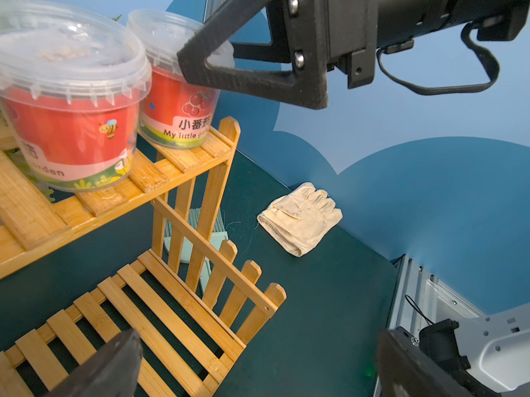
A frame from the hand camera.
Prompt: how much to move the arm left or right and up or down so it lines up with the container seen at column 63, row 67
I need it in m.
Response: left by 0.079 meters; up by 0.085 meters

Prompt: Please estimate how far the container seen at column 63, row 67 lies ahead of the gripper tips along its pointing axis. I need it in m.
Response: 0.051 meters

